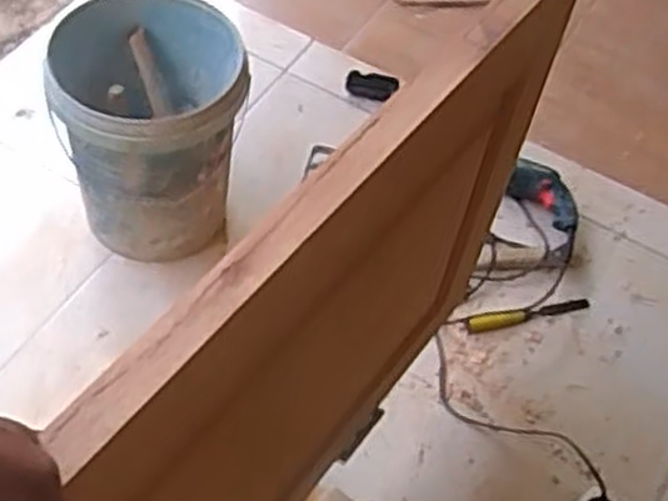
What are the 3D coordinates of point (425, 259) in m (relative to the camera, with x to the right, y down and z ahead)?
(0.100, 0.012, 1.039)

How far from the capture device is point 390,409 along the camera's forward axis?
1.508m

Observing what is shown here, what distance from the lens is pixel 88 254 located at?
1642mm

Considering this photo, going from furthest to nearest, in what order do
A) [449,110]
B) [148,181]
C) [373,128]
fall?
[148,181] → [449,110] → [373,128]

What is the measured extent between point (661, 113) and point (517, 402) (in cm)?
87.7

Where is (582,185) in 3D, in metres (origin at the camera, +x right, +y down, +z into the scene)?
(0.475, -0.121, 1.841)

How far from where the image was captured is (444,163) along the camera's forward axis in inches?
35.83

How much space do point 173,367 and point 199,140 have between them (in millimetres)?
860

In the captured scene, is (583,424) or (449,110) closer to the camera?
(449,110)

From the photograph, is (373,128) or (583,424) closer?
(373,128)

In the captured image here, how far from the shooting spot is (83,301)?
5.145 ft

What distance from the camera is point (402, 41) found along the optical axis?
2115mm

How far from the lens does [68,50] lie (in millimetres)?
1532

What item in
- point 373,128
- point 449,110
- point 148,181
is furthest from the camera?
point 148,181

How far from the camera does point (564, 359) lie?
63.33 inches

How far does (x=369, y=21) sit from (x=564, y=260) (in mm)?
770

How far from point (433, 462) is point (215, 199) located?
0.560m

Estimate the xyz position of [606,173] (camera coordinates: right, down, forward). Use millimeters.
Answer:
(544, -151, 1931)

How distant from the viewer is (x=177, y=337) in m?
0.597

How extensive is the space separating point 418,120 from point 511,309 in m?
0.938

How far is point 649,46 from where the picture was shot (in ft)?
7.321

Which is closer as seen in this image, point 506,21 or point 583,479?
point 506,21

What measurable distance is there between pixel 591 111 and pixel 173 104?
0.927m
